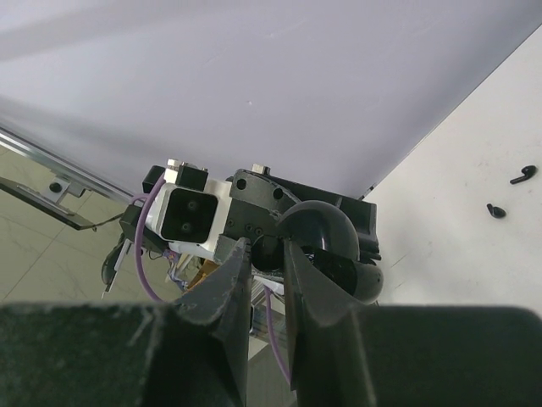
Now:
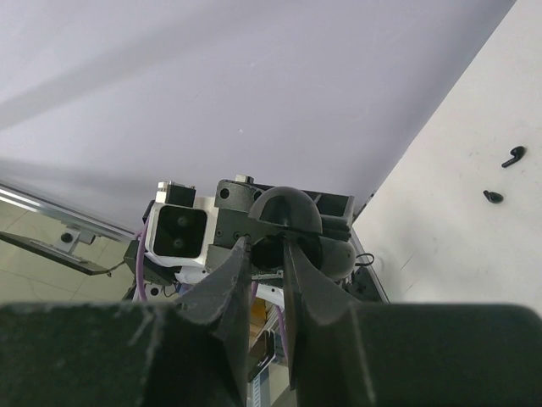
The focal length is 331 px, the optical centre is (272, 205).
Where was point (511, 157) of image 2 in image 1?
[522, 175]
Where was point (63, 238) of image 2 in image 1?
[51, 188]
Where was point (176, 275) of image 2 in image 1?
[170, 244]
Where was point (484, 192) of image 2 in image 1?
[488, 205]
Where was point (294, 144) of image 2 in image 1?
[302, 125]
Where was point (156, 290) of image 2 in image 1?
[140, 251]
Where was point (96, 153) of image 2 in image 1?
[94, 104]
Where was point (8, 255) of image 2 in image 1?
out of view
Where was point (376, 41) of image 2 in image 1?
[403, 31]
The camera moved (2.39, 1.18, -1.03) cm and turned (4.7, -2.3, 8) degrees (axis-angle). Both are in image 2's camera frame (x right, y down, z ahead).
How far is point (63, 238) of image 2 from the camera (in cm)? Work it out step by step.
Same point in image 1: (51, 188)
Lens distortion: small
With the camera's turn undone = (51, 188) rotated by (-4.7, 2.3, -8) degrees = (71, 244)
Parallax in x = 71 - 63 = 8 px, too small to triangulate
Depth by eye: about 76.0 cm
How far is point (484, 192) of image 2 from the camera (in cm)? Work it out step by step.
Same point in image 1: (488, 205)
Lens distortion: small
With the camera's turn undone = (488, 205) rotated by (-4.7, 2.3, -8) degrees = (507, 201)
Parallax in x = 507 - 484 = 23 px
Pixels from centre = 507 - 272 = 235 px
Depth = (focal length * move right - pixels from centre * move ahead) / parallax = (331 * 2.39 - 235 * (-1.03)) / 23 = (791.09 - (-242.05)) / 23 = 1033.14 / 23 = 44.9 cm
